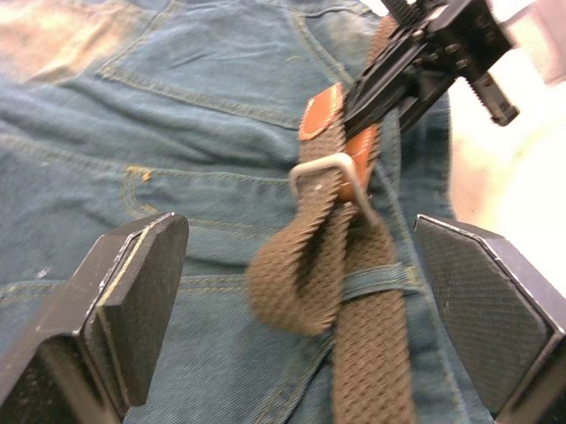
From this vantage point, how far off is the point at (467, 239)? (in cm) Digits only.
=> 8.0
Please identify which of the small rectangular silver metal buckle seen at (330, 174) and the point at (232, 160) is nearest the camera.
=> small rectangular silver metal buckle seen at (330, 174)
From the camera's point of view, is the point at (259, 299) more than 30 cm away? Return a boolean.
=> False
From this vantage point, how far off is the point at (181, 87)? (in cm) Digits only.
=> 26.4
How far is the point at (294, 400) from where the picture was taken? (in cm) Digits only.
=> 16.5
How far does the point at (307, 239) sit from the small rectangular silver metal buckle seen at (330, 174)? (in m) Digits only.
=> 0.041
